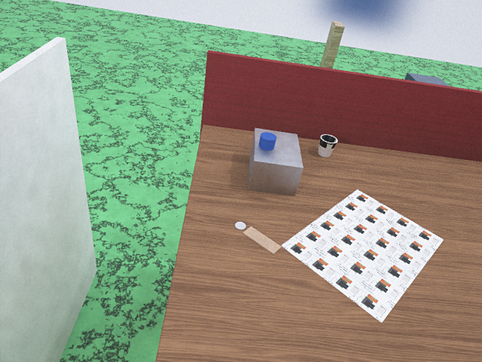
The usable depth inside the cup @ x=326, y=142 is 44 millimetres.
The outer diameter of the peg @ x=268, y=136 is 36 millimetres.
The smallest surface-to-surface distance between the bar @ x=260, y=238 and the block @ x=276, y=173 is 120 millimetres.
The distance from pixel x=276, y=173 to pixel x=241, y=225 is 145 millimetres.
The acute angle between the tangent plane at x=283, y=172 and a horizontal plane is 90°.
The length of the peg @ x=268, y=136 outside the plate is 26 millimetres.
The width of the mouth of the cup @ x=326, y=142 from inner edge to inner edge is 40 millimetres.
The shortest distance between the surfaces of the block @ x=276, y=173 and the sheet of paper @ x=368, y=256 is 76 millimetres.
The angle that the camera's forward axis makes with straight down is 54°.
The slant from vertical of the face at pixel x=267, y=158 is 89°.
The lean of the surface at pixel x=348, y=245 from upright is 90°.
